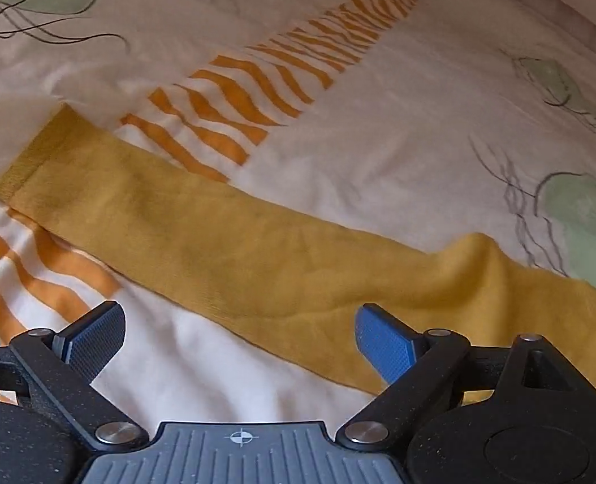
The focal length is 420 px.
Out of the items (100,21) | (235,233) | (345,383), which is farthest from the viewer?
(100,21)

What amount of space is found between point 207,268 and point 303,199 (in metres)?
0.094

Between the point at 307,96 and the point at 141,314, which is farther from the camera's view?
the point at 307,96

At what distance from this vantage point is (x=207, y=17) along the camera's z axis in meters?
0.373

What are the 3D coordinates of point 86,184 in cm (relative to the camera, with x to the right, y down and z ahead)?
(-12.3, -3.3, 22.3)

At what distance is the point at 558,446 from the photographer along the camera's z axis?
5.5 centimetres

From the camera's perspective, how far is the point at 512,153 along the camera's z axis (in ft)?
1.471

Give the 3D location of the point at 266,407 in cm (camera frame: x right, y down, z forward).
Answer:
(-1.3, 7.6, 18.2)

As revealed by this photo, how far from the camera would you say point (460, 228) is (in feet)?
1.054

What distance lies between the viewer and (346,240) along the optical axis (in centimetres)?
26.7

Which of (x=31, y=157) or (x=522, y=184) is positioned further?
(x=522, y=184)

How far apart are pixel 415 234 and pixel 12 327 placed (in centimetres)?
25.9

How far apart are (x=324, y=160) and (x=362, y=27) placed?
33.2 centimetres

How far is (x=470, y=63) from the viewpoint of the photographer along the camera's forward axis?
0.599 metres

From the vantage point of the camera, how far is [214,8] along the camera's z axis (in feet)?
1.299

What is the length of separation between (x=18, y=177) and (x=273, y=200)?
0.163 metres

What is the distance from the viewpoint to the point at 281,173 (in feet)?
0.964

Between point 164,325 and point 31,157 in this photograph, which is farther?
point 31,157

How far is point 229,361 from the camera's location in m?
0.191

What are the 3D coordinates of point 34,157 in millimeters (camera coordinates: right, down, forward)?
(-158, -50, 214)

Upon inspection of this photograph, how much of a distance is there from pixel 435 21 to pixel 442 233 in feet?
1.883

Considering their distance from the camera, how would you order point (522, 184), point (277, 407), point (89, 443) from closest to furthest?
point (89, 443) → point (277, 407) → point (522, 184)

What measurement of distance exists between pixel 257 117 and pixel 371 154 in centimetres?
9.8
